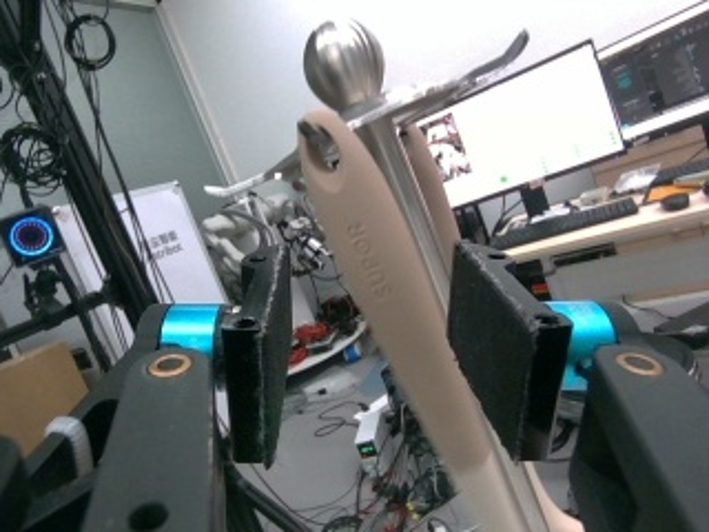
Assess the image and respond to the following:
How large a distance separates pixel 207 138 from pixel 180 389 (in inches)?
154.35

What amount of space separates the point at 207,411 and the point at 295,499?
193.2cm

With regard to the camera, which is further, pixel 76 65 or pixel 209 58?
pixel 209 58

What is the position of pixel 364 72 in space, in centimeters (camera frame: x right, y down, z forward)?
(0.4, -7.4, 18.4)

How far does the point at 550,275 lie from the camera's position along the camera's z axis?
1.833 m

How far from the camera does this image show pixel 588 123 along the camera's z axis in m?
1.509

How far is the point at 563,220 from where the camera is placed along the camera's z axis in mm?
1555

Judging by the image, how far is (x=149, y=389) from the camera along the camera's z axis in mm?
60

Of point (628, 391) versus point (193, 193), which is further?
point (193, 193)

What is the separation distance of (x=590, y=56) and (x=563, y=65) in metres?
0.071

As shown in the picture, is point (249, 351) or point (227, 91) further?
point (227, 91)

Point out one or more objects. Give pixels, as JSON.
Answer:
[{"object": "slotted turner", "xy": [386, 275]}]

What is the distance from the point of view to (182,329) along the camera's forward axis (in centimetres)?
7.7

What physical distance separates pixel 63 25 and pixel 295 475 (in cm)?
175.2

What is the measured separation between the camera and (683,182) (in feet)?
4.687

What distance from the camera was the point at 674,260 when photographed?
1649 mm

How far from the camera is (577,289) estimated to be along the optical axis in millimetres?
1815

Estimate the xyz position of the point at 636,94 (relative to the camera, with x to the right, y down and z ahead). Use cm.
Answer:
(85.5, -52.2, 151.1)
